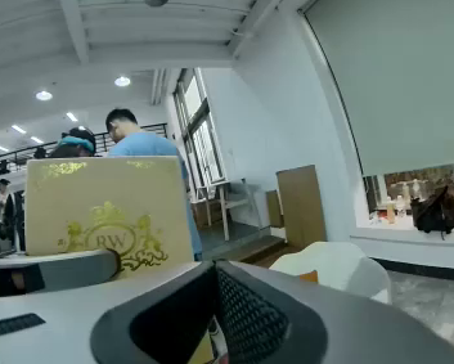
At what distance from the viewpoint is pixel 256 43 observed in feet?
6.952

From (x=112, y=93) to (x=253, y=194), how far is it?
6.041 meters

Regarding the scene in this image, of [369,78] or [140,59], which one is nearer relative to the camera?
[369,78]

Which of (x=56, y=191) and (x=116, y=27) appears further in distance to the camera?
(x=116, y=27)

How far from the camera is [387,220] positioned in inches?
57.26

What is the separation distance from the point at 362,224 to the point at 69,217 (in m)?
2.049

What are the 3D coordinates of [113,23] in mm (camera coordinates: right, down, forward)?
(-1205, -1675, 1487)

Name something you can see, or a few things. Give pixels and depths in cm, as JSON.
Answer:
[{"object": "book", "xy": [108, 208], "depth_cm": 15.7}]

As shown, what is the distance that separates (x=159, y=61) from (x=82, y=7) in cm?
109.0

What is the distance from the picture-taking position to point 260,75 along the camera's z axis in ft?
7.391

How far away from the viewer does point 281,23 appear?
1705 mm

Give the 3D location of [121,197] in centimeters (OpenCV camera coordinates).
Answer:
(-9.6, 1.5, 16.4)

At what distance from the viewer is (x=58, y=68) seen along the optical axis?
1.548m

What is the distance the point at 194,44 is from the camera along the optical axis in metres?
2.250

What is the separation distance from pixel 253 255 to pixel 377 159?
1607 millimetres

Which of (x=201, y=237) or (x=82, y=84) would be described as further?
(x=82, y=84)

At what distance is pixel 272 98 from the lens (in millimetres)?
2213

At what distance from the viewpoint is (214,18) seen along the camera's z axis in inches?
74.04
